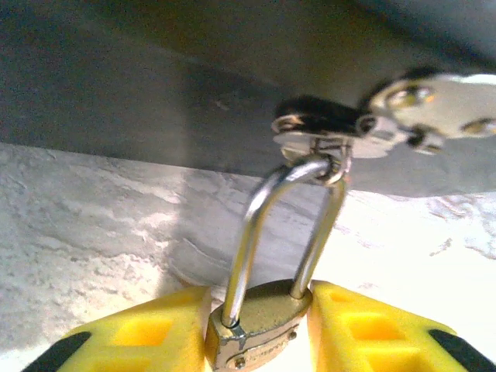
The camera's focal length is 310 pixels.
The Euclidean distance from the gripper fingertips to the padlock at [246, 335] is 21 mm.
